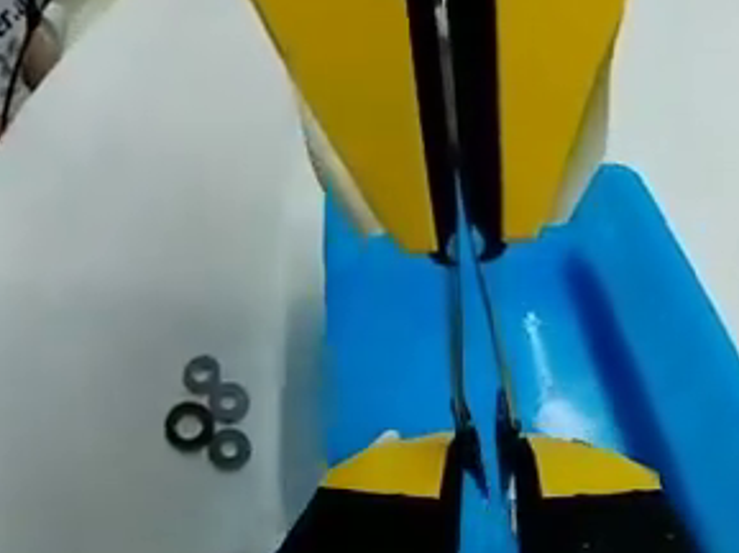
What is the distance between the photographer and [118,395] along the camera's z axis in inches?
7.64

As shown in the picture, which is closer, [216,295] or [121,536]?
[121,536]

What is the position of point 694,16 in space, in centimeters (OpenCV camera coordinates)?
(33.0, -26.8, 43.9)

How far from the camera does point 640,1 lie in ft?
1.496

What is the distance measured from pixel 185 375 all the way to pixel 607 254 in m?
0.177

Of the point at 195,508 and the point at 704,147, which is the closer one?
the point at 195,508

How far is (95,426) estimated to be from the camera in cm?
18.5

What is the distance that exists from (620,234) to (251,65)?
0.275 meters

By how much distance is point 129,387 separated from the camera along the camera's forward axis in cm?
19.6

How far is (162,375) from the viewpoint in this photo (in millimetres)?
201

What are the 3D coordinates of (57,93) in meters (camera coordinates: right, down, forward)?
(-0.241, -0.120, 0.340)

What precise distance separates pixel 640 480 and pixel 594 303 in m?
0.143

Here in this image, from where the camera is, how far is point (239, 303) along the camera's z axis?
0.732ft

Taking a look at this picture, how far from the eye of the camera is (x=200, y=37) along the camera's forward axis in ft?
1.269

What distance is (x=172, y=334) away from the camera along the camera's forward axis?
212mm

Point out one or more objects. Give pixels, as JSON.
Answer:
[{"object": "tweezers", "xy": [461, 339]}]

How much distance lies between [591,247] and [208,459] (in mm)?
177

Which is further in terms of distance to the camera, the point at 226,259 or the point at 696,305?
the point at 226,259
